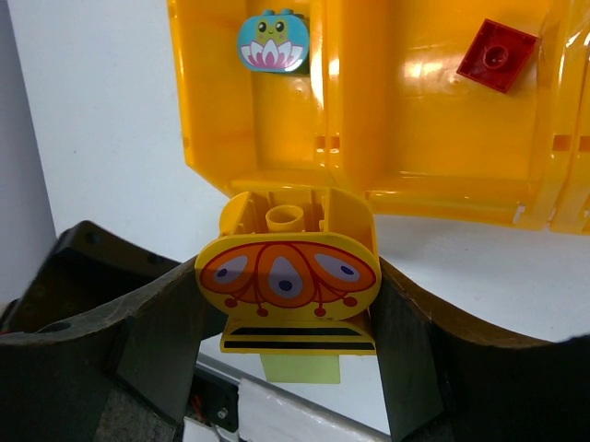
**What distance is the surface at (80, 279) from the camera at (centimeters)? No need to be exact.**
18 centimeters

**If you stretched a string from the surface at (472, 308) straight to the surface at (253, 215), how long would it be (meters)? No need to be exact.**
0.22 meters

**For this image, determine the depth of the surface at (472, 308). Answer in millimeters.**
279 millimeters

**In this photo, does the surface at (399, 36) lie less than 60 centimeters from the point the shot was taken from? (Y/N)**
Y

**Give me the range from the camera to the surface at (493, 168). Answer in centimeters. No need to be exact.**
24 centimeters

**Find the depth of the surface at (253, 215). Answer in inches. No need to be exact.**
5 inches

